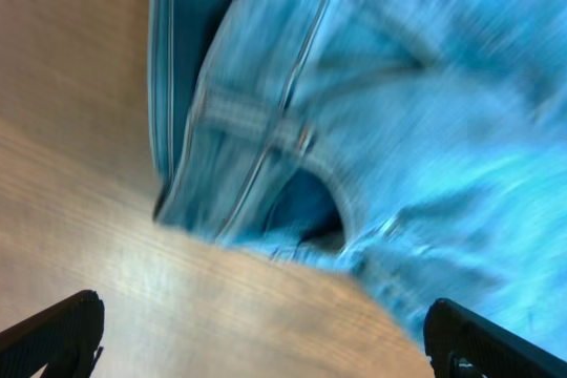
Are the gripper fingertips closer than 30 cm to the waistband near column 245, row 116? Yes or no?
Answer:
Yes
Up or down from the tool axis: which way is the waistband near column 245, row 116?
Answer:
Up
